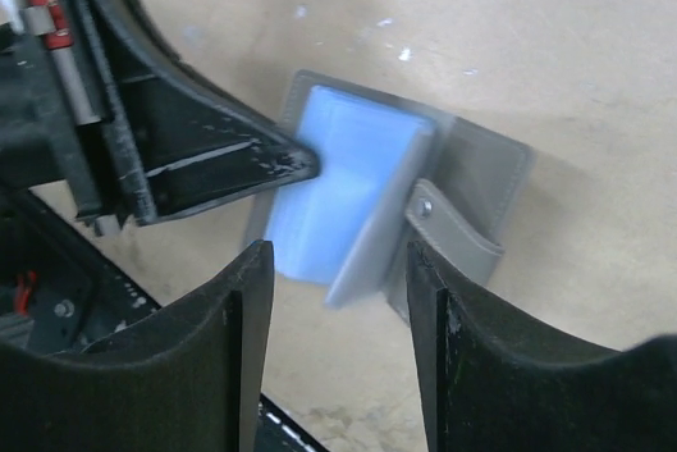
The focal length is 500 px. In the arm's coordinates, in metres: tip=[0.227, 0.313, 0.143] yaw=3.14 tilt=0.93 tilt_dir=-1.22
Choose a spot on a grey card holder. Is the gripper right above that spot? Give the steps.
Grey card holder: pixel (451, 195)
Where the gripper would land: (415, 226)
Offset right in the image ≈ 0.014 m
Offset up in the image ≈ 0.013 m
Image right, in the arm's axes = (cos(yaw), sin(yaw)) = (cos(3.14), sin(3.14)) = (-1.000, 0.002)
Image up, in the arm's axes = (-sin(yaw), cos(yaw)) = (-0.002, -1.000)
Move = offset right × image right + offset up × image up = 0.014 × (-1.000, 0.002) + 0.013 × (-0.002, -1.000) = (-0.014, -0.013) m
Goal = tip + move = (0.227, 0.313) + (-0.014, -0.013) = (0.213, 0.300) m
Length of the move = √((-0.014)² + (-0.013)²) = 0.019 m
Lined up (within 0.02 m)? 0.019 < 0.02, so yes
